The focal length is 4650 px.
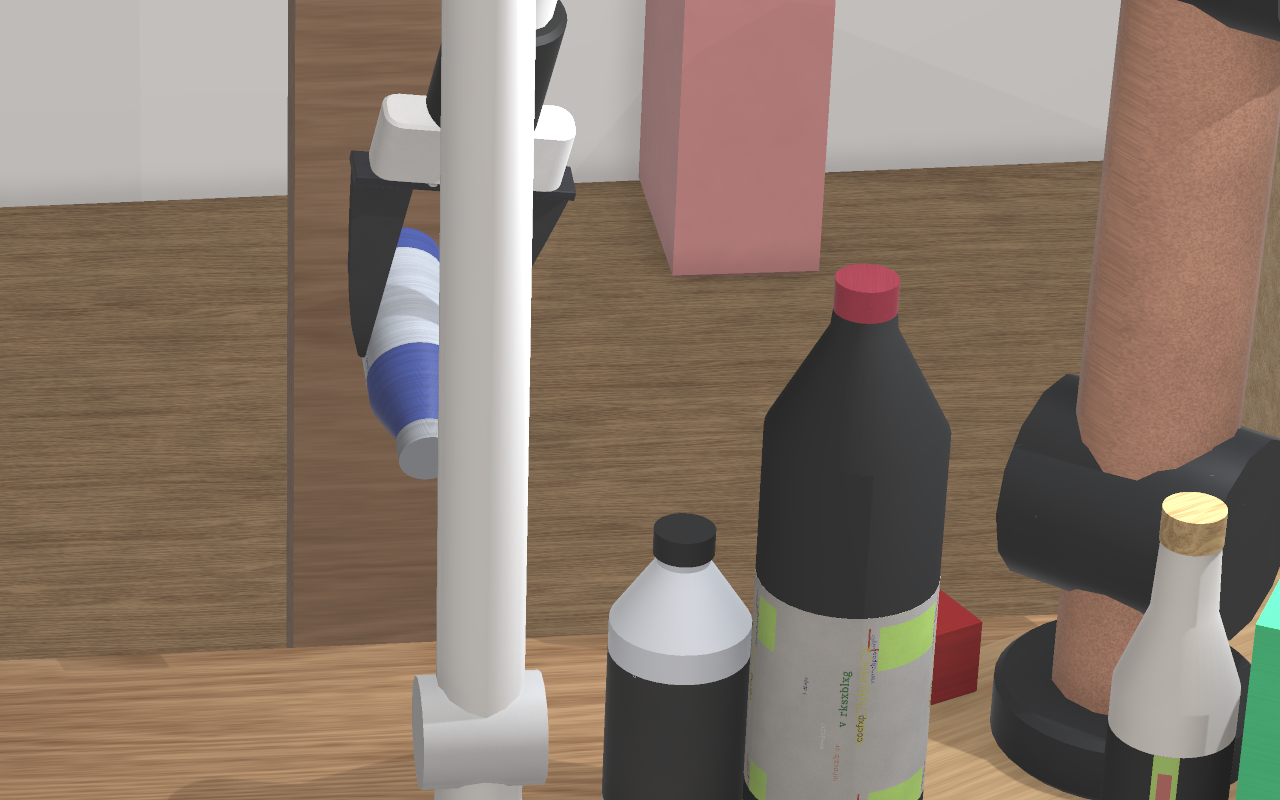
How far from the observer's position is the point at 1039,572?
2322mm

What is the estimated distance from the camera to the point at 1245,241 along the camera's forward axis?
7.298 ft

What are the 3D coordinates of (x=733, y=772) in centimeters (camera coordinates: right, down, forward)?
(4.6, 18.1, 226.4)

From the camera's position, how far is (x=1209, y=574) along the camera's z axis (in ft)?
6.969

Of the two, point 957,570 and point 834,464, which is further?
point 957,570

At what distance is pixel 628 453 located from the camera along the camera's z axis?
14.748 ft

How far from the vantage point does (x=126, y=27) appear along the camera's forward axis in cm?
485.6

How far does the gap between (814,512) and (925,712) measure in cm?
13.6

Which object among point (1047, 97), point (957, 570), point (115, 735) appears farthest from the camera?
point (1047, 97)

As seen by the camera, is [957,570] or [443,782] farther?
[957,570]

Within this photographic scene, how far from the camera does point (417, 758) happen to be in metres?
2.106

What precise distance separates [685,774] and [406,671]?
0.224 meters

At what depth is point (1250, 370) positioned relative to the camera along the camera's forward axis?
4281 millimetres

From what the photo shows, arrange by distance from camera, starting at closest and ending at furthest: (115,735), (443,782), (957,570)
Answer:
1. (443,782)
2. (115,735)
3. (957,570)

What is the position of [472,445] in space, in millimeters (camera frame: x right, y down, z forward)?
(-73, 20, 2028)

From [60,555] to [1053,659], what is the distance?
2.058m

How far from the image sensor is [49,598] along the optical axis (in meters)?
4.211

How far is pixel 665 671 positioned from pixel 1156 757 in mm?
240

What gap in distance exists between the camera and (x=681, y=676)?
2221 millimetres

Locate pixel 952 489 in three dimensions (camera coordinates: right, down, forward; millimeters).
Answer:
(300, 86, 4456)

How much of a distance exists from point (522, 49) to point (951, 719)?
0.570 metres

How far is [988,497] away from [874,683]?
226.5 cm

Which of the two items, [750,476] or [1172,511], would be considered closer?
[1172,511]
